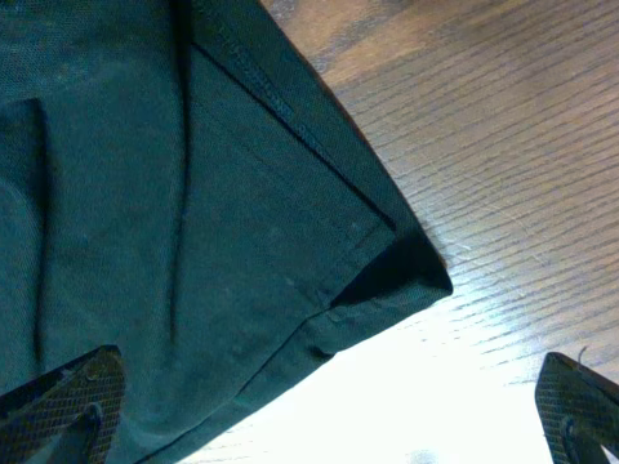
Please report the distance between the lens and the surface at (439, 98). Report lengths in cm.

15.6 cm

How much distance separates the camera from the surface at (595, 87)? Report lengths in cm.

14.7 cm

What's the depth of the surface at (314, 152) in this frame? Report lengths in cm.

16.9 cm

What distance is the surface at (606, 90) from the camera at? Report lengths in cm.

14.7 cm

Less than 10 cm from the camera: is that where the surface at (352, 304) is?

no

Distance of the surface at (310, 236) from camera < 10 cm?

no

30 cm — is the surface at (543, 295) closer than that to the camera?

yes

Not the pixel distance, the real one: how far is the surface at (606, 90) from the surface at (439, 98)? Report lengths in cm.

6.1 cm

